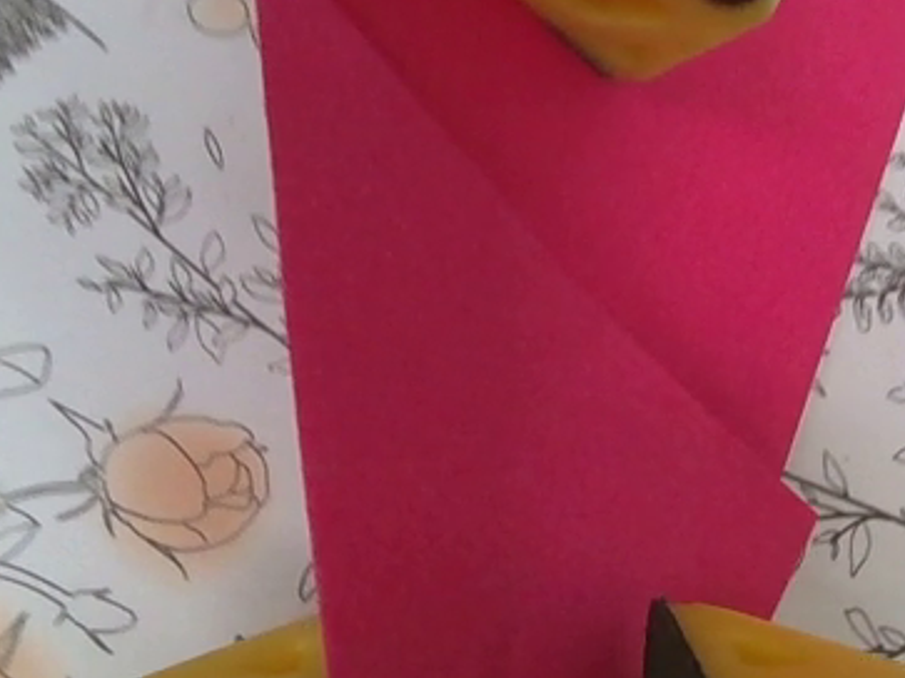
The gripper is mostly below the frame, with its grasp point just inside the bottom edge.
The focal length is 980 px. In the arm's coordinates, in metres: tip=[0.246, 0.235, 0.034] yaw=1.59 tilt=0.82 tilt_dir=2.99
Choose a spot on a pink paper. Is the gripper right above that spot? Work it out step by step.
Pink paper: pixel (502, 434)
Where the gripper would land: (512, 652)
Offset right in the image ≈ -0.002 m
Offset up in the image ≈ 0.021 m
Image right, in the arm's axes = (cos(yaw), sin(yaw)) = (cos(1.59), sin(1.59)) = (-0.019, 1.000)
Image up, in the arm's axes = (-sin(yaw), cos(yaw)) = (-1.000, -0.019)
Move = offset right · image right + offset up · image up = -0.002 · (-0.019, 1.000) + 0.021 · (-1.000, -0.019) = (-0.021, -0.002) m
Goal = tip + move = (0.246, 0.235) + (-0.021, -0.002) = (0.225, 0.233) m
Distance to move = √((-0.021)² + (-0.002)²) = 0.021 m
Lined up (within 0.02 m)? 0.021 ≥ 0.02, so no
